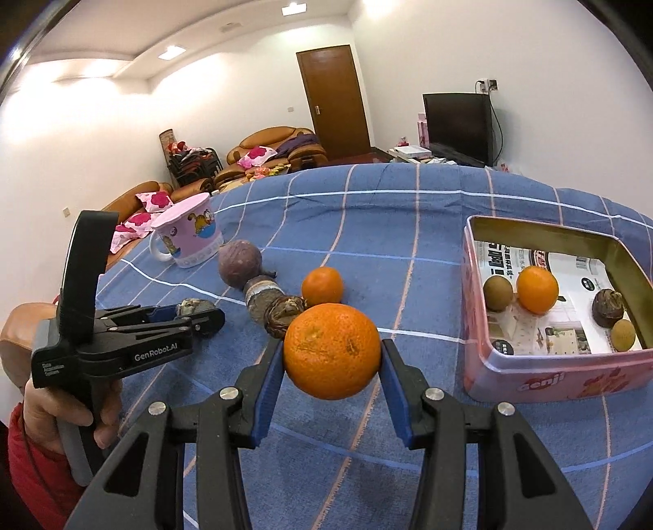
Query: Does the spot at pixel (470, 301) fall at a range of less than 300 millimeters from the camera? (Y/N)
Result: Y.
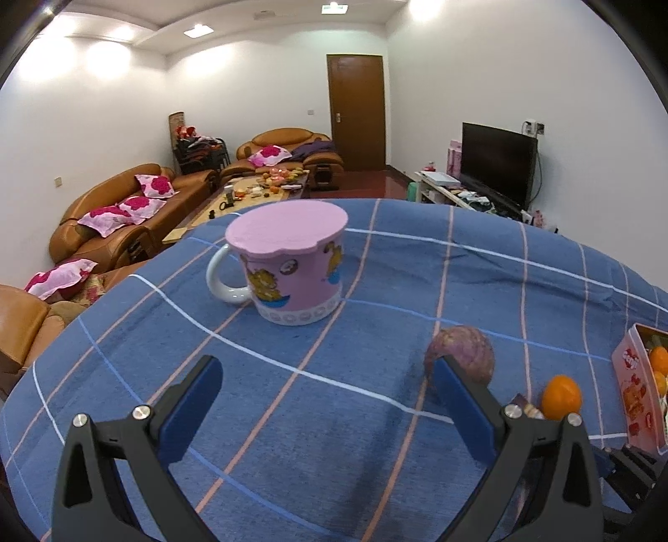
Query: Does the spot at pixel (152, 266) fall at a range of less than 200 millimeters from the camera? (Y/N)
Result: N.
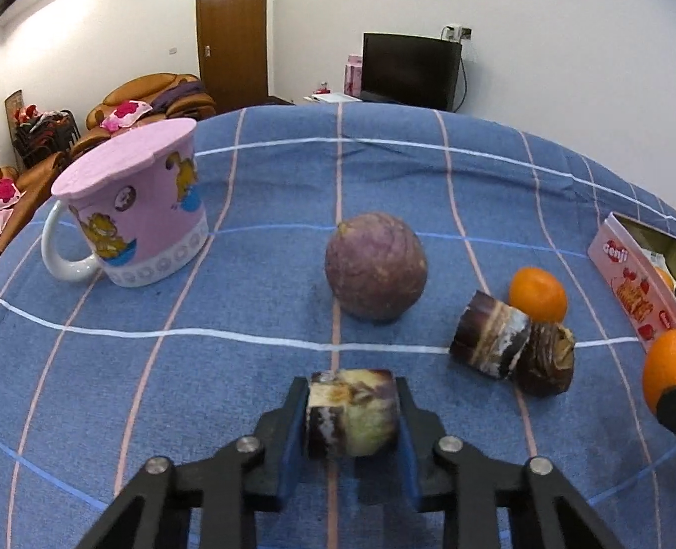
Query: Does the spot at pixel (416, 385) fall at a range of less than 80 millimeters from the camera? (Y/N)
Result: N.
